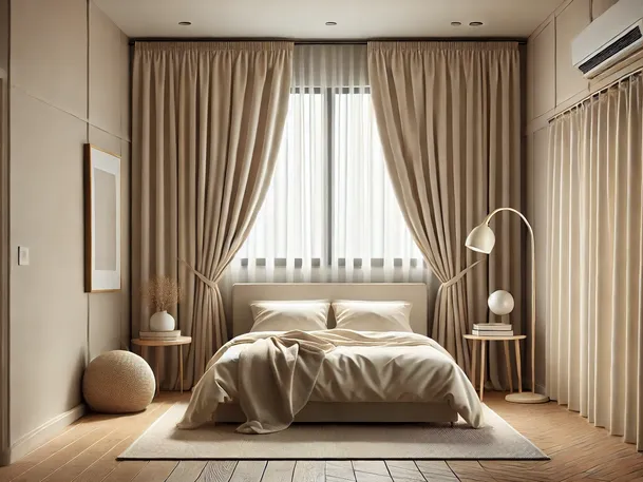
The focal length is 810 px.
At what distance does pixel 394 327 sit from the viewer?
6472mm

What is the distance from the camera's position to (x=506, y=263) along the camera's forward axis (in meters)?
6.98

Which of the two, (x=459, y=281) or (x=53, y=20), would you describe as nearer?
(x=53, y=20)

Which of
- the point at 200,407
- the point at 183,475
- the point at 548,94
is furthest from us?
the point at 548,94

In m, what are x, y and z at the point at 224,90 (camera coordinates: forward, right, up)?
(7.08, -0.84, 1.31)

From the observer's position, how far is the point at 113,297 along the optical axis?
6.60 m

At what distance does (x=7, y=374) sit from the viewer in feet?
14.7

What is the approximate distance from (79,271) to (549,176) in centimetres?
361

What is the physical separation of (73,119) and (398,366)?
110 inches

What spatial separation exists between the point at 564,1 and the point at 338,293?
9.63 ft

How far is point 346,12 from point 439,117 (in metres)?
1.30

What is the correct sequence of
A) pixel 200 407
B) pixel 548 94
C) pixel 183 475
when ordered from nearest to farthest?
pixel 183 475 < pixel 200 407 < pixel 548 94

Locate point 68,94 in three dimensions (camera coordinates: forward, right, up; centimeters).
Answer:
(551, -172, 100)

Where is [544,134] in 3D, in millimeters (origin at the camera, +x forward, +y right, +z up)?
(6585, 1794, 859)

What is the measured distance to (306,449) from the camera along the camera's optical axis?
4.64m

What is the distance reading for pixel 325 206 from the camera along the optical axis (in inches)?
283

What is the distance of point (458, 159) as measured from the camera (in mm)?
7003

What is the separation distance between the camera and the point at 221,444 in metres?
4.78

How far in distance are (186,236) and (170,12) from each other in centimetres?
189

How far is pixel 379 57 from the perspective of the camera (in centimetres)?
707

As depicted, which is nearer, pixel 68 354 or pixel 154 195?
pixel 68 354

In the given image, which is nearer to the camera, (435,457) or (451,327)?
(435,457)

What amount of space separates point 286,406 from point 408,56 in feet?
11.2
